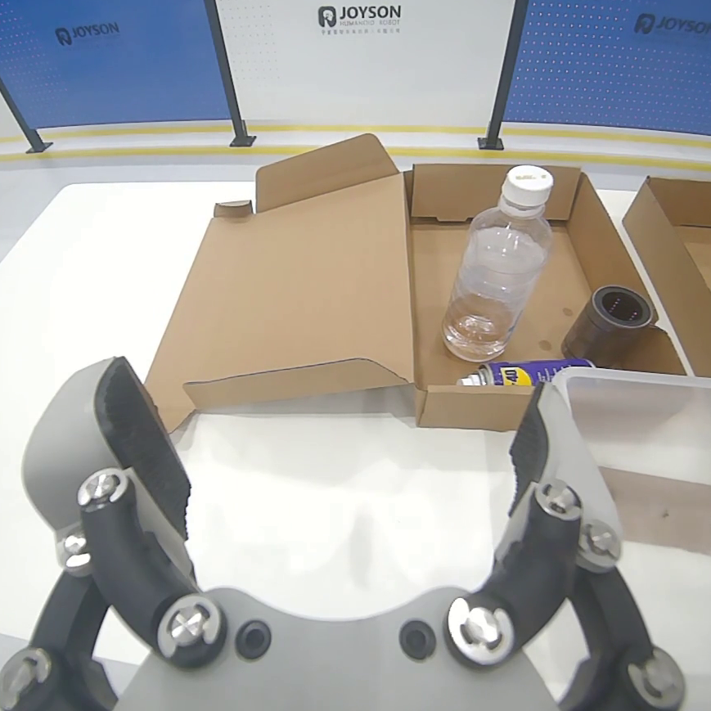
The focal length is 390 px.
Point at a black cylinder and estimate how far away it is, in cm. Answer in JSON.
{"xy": [617, 314], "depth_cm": 35.0}
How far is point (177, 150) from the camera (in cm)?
238.4
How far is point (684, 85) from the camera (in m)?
1.794
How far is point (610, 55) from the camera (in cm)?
177.0
